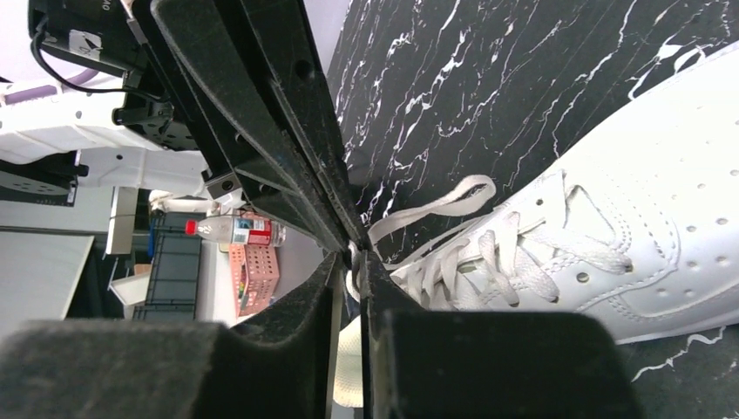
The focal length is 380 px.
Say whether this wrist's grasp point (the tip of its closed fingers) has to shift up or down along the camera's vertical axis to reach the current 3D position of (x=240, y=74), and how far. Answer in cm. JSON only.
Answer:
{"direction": "up", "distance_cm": 7.2}

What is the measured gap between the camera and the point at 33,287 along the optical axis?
9.792 ft

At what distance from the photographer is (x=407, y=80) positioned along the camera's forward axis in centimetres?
43.0

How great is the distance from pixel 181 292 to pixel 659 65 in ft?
10.492

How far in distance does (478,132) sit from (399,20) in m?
0.238

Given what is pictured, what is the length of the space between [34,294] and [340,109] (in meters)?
3.608

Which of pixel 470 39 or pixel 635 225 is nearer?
pixel 635 225

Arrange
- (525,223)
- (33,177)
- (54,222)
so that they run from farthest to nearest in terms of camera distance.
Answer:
(54,222) > (33,177) > (525,223)

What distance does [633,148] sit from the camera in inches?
5.29

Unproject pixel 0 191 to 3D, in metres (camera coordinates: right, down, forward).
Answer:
(-0.392, -0.023, 0.397)

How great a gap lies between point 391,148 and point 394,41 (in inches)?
5.53

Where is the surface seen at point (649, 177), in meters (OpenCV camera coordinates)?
(0.094, -0.012, 0.126)

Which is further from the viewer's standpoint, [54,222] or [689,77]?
[54,222]

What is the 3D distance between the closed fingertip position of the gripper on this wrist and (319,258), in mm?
520

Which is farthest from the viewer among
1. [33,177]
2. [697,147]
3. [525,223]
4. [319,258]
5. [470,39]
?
[319,258]

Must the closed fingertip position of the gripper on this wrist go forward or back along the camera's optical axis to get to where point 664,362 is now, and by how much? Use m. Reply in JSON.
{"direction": "forward", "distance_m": 0.021}

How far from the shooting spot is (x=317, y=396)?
0.068m

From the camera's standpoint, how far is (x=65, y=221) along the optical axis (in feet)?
10.371

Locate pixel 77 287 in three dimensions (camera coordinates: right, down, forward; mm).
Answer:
(-2460, 624, 3145)

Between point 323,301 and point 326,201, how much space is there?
66mm

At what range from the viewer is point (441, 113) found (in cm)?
35.8

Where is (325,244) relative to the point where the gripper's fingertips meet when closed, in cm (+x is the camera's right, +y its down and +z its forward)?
(-1.1, -0.4, 1.2)

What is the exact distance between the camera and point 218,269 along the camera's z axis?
2.673 m

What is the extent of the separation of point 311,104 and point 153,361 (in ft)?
0.451

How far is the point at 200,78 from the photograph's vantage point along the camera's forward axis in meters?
0.144

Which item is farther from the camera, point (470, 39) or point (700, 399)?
point (470, 39)

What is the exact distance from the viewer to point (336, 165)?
0.499 feet
